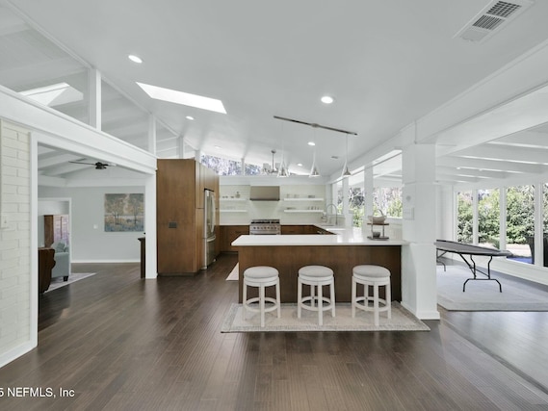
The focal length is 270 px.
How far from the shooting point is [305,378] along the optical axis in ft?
6.91

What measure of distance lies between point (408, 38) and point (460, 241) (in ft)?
23.8

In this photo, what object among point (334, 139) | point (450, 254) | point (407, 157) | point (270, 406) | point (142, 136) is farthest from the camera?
point (450, 254)

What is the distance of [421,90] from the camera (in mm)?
2497

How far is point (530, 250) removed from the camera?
538 cm

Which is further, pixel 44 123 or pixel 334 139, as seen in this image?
pixel 334 139

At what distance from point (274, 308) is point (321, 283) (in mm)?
633

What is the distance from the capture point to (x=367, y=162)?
498 centimetres

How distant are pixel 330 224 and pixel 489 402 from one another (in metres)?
5.59

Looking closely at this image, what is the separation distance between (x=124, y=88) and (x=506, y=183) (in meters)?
7.86

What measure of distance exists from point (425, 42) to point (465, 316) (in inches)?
129

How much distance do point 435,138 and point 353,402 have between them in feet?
9.10

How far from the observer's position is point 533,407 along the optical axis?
1790 mm

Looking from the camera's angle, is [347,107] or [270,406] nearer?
[270,406]

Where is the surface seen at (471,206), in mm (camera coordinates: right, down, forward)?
(5219, 23, 6999)

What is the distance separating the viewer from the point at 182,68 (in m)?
3.02

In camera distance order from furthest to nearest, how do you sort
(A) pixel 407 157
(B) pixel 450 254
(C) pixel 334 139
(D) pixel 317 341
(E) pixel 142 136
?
1. (B) pixel 450 254
2. (E) pixel 142 136
3. (C) pixel 334 139
4. (A) pixel 407 157
5. (D) pixel 317 341

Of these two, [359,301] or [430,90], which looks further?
[359,301]

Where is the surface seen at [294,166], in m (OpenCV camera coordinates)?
(0.61, -1.20, 8.06)

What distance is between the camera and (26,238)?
8.58 feet

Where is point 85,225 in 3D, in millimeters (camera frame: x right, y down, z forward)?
(-4951, 529, 7042)

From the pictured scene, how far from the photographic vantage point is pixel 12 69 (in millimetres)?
2729

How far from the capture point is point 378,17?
169 cm
